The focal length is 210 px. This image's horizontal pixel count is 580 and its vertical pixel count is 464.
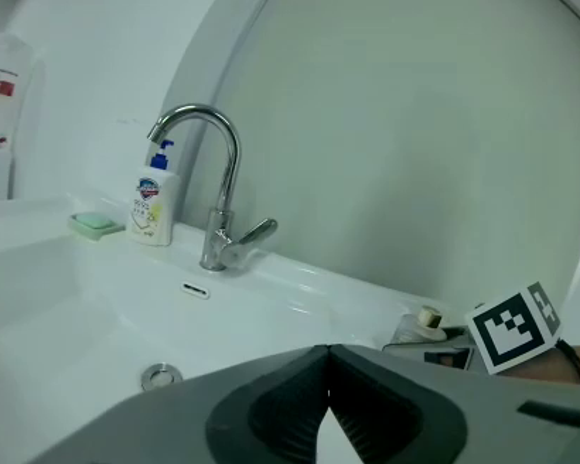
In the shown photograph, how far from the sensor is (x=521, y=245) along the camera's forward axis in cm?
46.1

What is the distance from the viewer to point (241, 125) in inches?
22.15

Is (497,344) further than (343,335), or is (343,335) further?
(343,335)

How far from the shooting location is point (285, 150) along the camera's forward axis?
549 millimetres

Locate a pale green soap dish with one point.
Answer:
(96, 224)

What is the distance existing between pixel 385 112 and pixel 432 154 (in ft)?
0.568

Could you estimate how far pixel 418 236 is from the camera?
0.514 m

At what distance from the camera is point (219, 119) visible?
31.4 centimetres

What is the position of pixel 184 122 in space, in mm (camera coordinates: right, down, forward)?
(-281, -286, 516)

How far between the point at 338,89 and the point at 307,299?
538mm

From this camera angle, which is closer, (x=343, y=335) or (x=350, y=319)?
(x=343, y=335)

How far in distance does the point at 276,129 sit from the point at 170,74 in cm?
29.6

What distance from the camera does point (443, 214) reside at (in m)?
0.498

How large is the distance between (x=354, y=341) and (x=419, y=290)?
0.334 metres

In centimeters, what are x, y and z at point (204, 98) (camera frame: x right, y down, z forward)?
(-24.7, -37.2, 54.1)

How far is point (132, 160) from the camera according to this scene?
457mm

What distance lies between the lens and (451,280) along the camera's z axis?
50.7 centimetres

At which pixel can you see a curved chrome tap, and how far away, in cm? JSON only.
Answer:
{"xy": [215, 242], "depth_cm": 35.0}

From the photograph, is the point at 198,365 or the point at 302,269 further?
the point at 302,269
